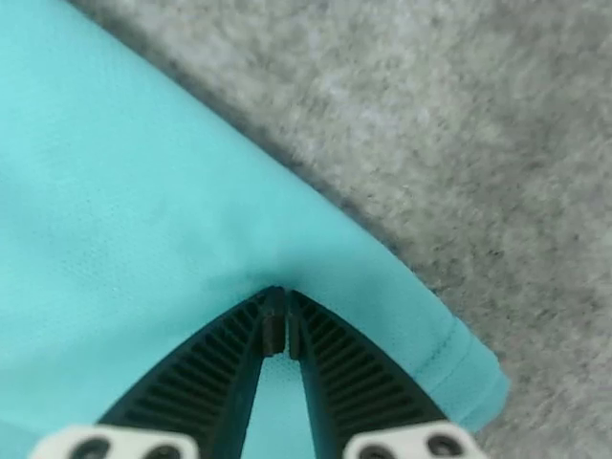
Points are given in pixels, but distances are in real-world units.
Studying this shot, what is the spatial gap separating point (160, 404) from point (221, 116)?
0.219 ft

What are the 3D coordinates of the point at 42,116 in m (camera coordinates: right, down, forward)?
(-0.062, -0.026, 0.099)

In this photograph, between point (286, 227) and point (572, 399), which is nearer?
point (286, 227)

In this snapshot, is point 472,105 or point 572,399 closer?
point 472,105

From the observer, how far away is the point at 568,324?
14.1cm

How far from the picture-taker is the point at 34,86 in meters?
0.097

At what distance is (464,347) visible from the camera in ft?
0.412

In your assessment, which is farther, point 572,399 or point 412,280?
point 572,399

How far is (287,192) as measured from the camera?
0.108 metres

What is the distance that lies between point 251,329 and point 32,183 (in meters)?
0.063

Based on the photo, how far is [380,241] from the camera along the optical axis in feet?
0.407

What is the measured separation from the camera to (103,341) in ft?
0.375

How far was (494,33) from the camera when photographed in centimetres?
11.4

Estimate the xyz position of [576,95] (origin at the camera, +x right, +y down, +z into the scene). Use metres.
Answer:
(0.073, -0.038, 0.121)

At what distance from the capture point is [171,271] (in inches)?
4.43

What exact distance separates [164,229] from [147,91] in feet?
0.109

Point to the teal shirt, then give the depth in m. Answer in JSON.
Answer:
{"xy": [124, 210], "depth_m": 0.107}

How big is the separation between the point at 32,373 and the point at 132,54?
86mm
